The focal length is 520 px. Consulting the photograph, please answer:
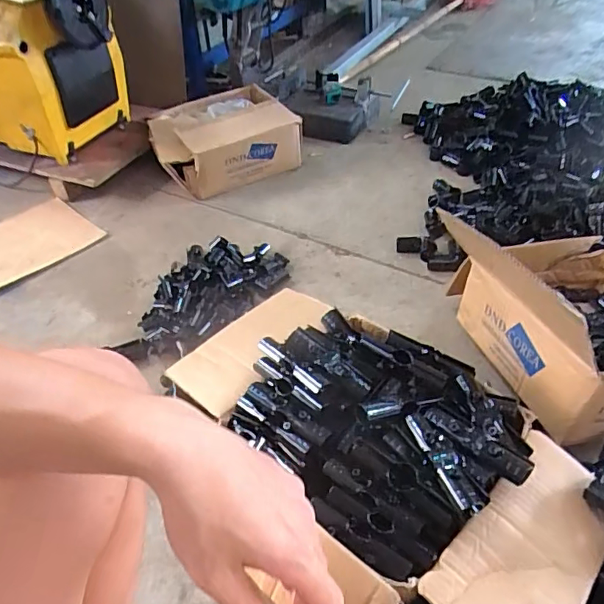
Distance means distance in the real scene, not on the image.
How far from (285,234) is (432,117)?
64.9 cm

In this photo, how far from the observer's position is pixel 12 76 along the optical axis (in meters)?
1.243

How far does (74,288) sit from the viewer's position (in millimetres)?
1131

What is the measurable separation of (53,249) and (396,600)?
43.80 inches

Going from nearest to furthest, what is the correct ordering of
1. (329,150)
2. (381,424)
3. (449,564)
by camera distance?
1. (449,564)
2. (381,424)
3. (329,150)

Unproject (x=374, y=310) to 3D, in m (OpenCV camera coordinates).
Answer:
(0.140, 0.017, 1.017)

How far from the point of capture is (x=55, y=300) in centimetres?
112.1

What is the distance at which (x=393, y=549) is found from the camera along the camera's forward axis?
0.556 m

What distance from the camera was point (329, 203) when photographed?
1.290 meters

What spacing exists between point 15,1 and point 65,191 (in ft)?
1.398

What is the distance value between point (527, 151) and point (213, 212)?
0.820m

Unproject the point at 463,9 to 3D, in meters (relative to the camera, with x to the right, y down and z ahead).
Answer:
(0.694, -1.253, 2.307)

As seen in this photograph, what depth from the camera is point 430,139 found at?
148.0 cm

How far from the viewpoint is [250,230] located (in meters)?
1.239

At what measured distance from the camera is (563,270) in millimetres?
972

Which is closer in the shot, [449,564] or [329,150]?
[449,564]

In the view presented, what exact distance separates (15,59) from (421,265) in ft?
3.422

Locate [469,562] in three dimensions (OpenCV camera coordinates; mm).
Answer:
(180, 280, 548)

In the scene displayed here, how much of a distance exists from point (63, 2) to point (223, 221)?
613mm

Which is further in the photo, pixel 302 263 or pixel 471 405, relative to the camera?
pixel 302 263

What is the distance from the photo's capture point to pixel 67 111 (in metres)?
1.379

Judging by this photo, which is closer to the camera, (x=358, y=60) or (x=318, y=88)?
(x=318, y=88)

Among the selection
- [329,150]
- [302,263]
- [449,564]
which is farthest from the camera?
[329,150]
